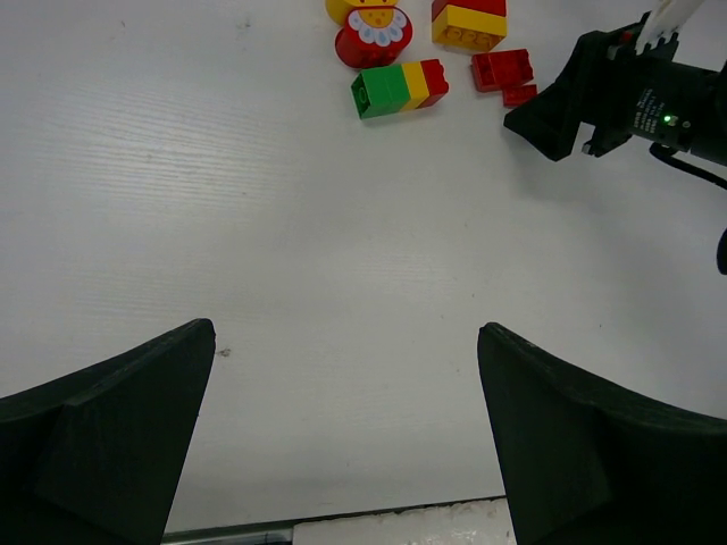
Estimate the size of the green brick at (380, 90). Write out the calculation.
Real size ≈ 4.6 cm
Edge pixels: (355, 97), (406, 84)
Apparent size = √((406 - 355)² + (97 - 84)²) = 53 px
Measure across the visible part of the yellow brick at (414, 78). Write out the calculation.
Real size ≈ 3.7 cm
Edge pixels: (414, 108), (415, 63)
Apparent size = √((415 - 414)² + (108 - 63)²) = 45 px
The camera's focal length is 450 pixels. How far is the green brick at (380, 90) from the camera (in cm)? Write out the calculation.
Distance = focal length · real size / apparent size = 450 · 4.6 / 53 = 39.1 cm
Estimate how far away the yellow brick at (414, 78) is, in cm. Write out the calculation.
Distance = focal length · real size / apparent size = 450 · 3.7 / 45 = 37.0 cm
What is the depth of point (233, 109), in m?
0.36
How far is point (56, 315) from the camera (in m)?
0.32
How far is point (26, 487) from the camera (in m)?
0.07
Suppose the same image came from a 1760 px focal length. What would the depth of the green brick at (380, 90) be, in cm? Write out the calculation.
Distance = focal length · real size / apparent size = 1760 · 4.6 / 53 = 152.8 cm
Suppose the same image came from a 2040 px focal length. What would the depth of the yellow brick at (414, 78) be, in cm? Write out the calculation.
Distance = focal length · real size / apparent size = 2040 · 3.7 / 45 = 167.7 cm
